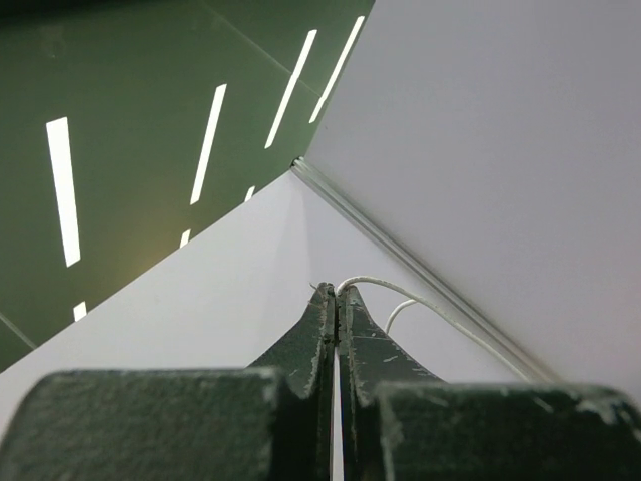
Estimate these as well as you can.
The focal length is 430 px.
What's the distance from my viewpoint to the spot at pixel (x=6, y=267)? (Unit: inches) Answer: 36.8 in
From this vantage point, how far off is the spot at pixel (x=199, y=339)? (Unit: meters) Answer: 0.768 m
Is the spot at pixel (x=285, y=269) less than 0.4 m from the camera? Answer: no
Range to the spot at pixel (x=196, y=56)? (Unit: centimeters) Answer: 150.3 cm
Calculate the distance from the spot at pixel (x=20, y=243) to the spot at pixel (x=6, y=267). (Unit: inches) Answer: 2.4 in
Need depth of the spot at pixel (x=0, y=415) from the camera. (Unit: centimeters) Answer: 60.5 cm
